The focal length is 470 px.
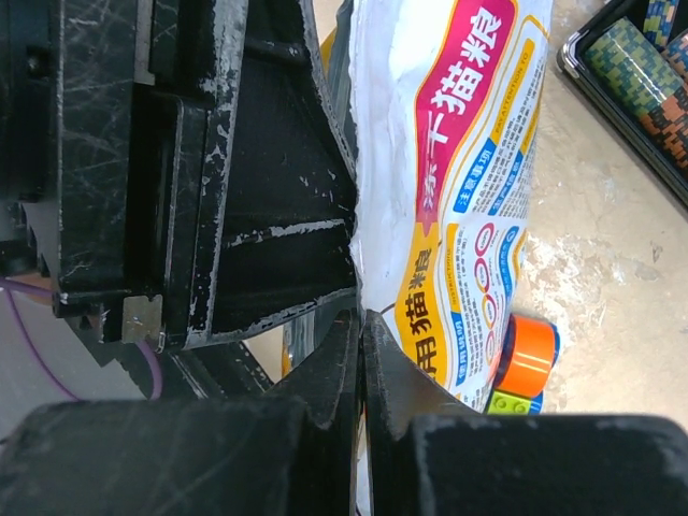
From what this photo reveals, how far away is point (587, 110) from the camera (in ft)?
1.25

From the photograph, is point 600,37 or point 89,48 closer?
point 89,48

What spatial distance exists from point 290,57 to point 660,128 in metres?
0.36

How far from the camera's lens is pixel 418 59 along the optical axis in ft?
0.46

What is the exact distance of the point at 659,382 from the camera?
1.290 ft

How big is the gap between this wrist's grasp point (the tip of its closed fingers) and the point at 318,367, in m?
0.05

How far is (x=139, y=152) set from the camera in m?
0.09

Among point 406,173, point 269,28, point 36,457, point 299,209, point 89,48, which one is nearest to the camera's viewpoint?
point 36,457

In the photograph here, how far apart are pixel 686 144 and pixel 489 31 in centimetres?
27.8

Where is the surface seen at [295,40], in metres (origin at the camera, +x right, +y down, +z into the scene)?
(-0.010, -0.043, 0.092)

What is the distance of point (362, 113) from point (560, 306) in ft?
1.11

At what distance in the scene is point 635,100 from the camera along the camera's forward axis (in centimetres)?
34.2

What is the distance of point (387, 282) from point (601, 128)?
335 mm

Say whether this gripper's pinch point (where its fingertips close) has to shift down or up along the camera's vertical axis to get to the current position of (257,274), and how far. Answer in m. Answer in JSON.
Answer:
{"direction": "up", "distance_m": 0.024}

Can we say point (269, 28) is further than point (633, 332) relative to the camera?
No

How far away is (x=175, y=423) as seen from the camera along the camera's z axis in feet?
0.11

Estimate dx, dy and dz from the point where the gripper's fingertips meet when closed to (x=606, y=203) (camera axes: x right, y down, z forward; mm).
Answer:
(219, -74, 239)

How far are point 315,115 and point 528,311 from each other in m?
0.35

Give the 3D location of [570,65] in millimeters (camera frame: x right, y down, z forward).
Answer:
(174, -148, 350)

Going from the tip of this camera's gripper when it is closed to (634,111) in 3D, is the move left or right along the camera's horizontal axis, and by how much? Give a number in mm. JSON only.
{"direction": "right", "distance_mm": 219}

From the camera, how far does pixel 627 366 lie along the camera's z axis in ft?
1.30

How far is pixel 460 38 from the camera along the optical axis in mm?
146

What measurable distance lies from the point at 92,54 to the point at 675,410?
490 millimetres

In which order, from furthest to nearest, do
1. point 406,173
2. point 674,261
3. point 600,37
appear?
point 674,261
point 600,37
point 406,173

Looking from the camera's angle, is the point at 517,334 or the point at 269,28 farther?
the point at 517,334

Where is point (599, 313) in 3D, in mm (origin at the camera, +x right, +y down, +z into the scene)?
(223, 48, 395)

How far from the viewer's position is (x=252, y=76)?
93mm
